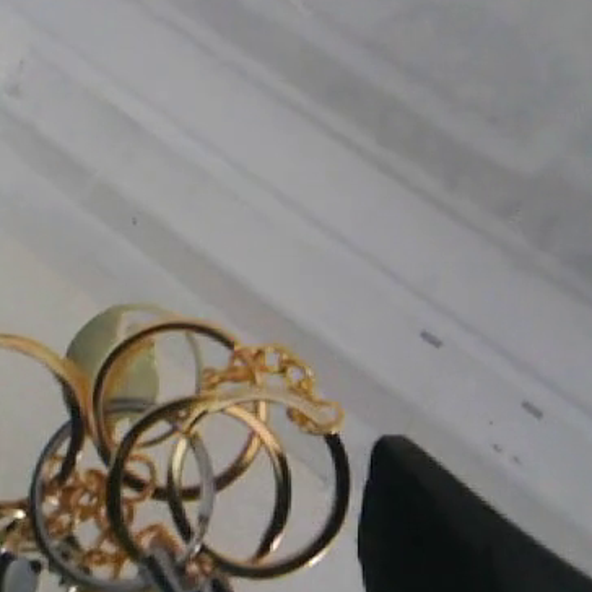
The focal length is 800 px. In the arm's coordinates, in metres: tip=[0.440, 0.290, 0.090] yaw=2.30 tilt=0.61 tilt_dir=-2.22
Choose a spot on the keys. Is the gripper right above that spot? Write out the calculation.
Keys: at (165, 469)
Spot straight below the gripper: (210, 490)
Offset right in the image ~ -0.010 m
Offset up in the image ~ 0.004 m
Image right, in the arm's axes = (cos(yaw), sin(yaw)) = (cos(2.30), sin(2.30)) = (-0.666, 0.746)
Image up, in the arm's axes = (-sin(yaw), cos(yaw)) = (-0.746, -0.666)
Move = offset right * image right + offset up * image up = -0.010 * (-0.666, 0.746) + 0.004 * (-0.746, -0.666) = (0.004, -0.010) m
Goal = tip + move = (0.440, 0.290) + (0.004, -0.010) = (0.444, 0.280) m
Distance to move = sqrt(0.004**2 + (-0.010)**2) = 0.011 m
Lined up (within 0.02 m)? 0.011 < 0.02, so yes
